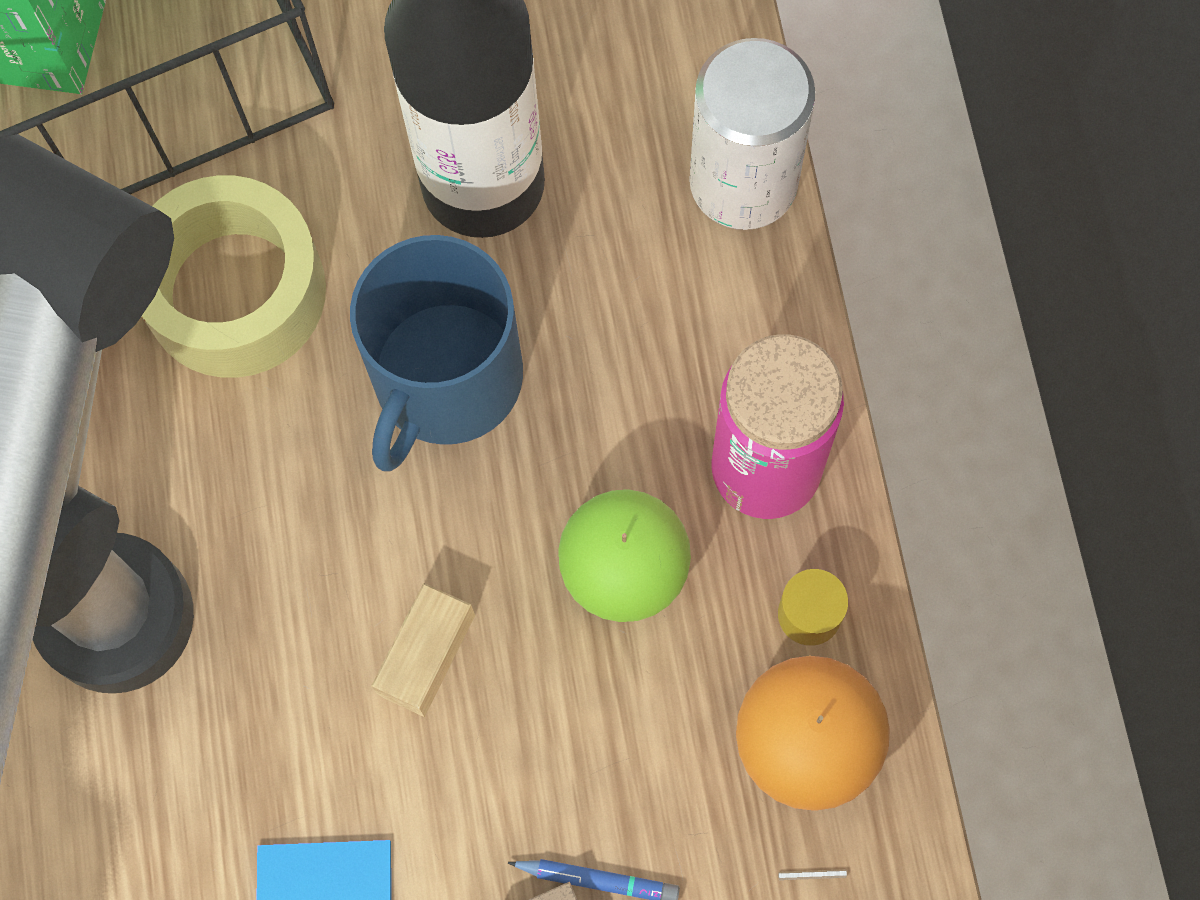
> what is distance of the cylinder @ (812, 607) to the camera
[a] 0.684 meters
[b] 1.689 meters
[c] 1.075 meters
c
> Along the viewing direction, how far away is pixel (64, 149)?
[a] 3.021 meters
[b] 0.758 meters
[c] 1.905 meters
[d] 1.202 meters
d
> Please give distance of the can @ (750, 132) from the cylinder @ (812, 607).
[a] 1.045 meters
[b] 0.263 meters
[c] 0.416 meters
[d] 0.660 meters
b
> Give the depth of the can @ (750, 132) relative to the camera.
[a] 0.516 meters
[b] 1.064 meters
b
> How much distance separates the camera from pixel (152, 395)?
[a] 1.153 meters
[b] 0.691 meters
a
> Does pixel (151, 114) or pixel (439, 114) sit farther from the camera?
[a] pixel (151, 114)
[b] pixel (439, 114)
a
